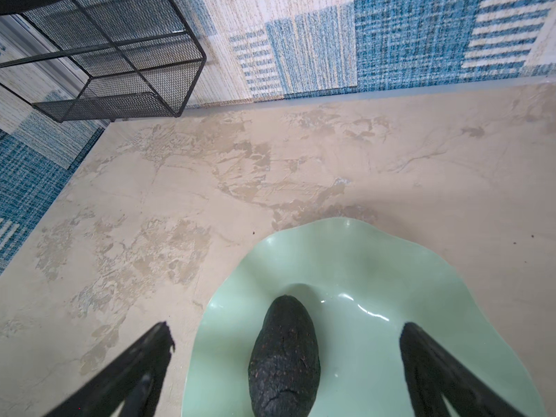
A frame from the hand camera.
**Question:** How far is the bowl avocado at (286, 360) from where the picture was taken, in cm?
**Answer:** 18.3 centimeters

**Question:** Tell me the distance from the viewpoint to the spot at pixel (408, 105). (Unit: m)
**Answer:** 0.322 meters

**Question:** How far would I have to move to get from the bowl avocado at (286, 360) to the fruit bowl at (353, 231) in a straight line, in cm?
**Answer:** 11.1 centimeters

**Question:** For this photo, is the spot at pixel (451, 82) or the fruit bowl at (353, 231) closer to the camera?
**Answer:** The fruit bowl at (353, 231)

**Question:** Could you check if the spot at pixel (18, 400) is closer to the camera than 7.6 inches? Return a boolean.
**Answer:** False

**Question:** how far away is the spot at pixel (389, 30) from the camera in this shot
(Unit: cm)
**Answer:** 31.2 centimeters

